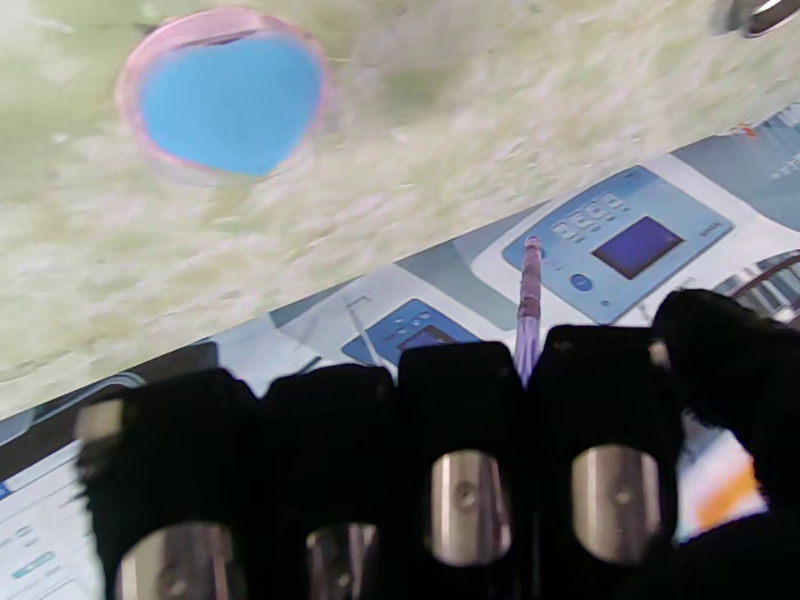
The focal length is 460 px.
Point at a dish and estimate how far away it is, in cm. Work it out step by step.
Position in the image: (222, 98)
Edges: (126, 60), (319, 119)
Size in the image = √((319 - 126)² + (119 - 60)²) = 202 px
Real size ≈ 8.8 cm
Depth = focal length × real size / size in the image = 460 × 8.8 / 202 = 20.0 cm
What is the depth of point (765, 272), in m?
0.67
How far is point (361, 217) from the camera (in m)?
0.36
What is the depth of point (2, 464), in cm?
39.7
